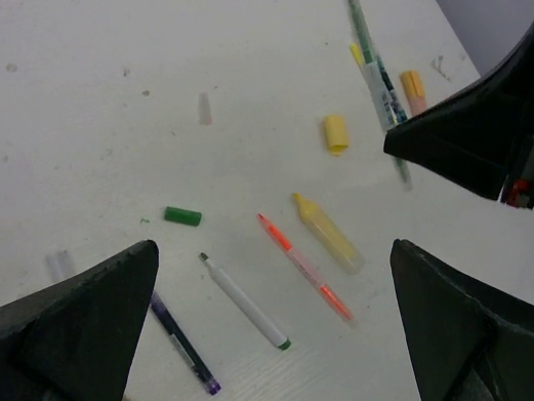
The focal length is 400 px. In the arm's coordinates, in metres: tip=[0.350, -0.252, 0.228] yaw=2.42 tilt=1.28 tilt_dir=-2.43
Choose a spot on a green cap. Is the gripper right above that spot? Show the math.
Green cap: pixel (175, 214)
Spot straight below the gripper: (178, 305)
Gap right in the image ≈ -0.012 m
Gap up in the image ≈ 0.074 m
Image right, in the arm's axes = (cos(yaw), sin(yaw)) = (cos(2.42), sin(2.42)) = (-0.751, 0.661)
Image up, in the arm's axes = (-sin(yaw), cos(yaw)) = (-0.661, -0.751)
Move = gap right × image right + gap up × image up = -0.012 × (-0.751, 0.661) + 0.074 × (-0.661, -0.751) = (-0.040, -0.064) m
Target = tip + move = (0.350, -0.252) + (-0.040, -0.064) = (0.310, -0.316) m
Length of the move = √((-0.040)² + (-0.064)²) = 0.075 m
Lined up (within 0.02 m)? 0.075 ≥ 0.02, so no
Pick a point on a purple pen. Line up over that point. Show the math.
Purple pen: pixel (175, 334)
Spot straight below the gripper: (178, 305)
Gap right in the image ≈ -0.001 m
Gap up in the image ≈ -0.023 m
Image right, in the arm's axes = (cos(yaw), sin(yaw)) = (cos(2.42), sin(2.42)) = (-0.751, 0.661)
Image up, in the arm's axes = (-sin(yaw), cos(yaw)) = (-0.661, -0.751)
Move = gap right × image right + gap up × image up = -0.001 × (-0.751, 0.661) + (-0.023) × (-0.661, -0.751) = (0.016, 0.017) m
Target = tip + move = (0.350, -0.252) + (0.016, 0.017) = (0.366, -0.235) m
Length of the move = √(0.016² + 0.017²) = 0.023 m
Lined up to begin with (within 0.02 m)? 0.023 ≥ 0.02, so no
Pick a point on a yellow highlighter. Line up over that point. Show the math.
Yellow highlighter: pixel (314, 217)
Spot straight below the gripper: (178, 305)
Gap right in the image ≈ 0.124 m
Gap up in the image ≈ 0.091 m
Image right, in the arm's axes = (cos(yaw), sin(yaw)) = (cos(2.42), sin(2.42)) = (-0.751, 0.661)
Image up, in the arm's axes = (-sin(yaw), cos(yaw)) = (-0.661, -0.751)
Move = gap right × image right + gap up × image up = 0.124 × (-0.751, 0.661) + 0.091 × (-0.661, -0.751) = (-0.153, 0.014) m
Target = tip + move = (0.350, -0.252) + (-0.153, 0.014) = (0.197, -0.238) m
Length of the move = √((-0.153)² + 0.014²) = 0.154 m
Lined up to begin with (within 0.02 m)? 0.154 ≥ 0.02, so no
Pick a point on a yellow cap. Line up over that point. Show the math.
Yellow cap: pixel (334, 124)
Spot straight below the gripper: (178, 305)
Gap right in the image ≈ 0.149 m
Gap up in the image ≈ 0.203 m
Image right, in the arm's axes = (cos(yaw), sin(yaw)) = (cos(2.42), sin(2.42)) = (-0.751, 0.661)
Image up, in the arm's axes = (-sin(yaw), cos(yaw)) = (-0.661, -0.751)
Move = gap right × image right + gap up × image up = 0.149 × (-0.751, 0.661) + 0.203 × (-0.661, -0.751) = (-0.246, -0.054) m
Target = tip + move = (0.350, -0.252) + (-0.246, -0.054) = (0.104, -0.306) m
Length of the move = √((-0.246)² + (-0.054)²) = 0.252 m
Lined up to begin with (within 0.02 m)? 0.252 ≥ 0.02, so no
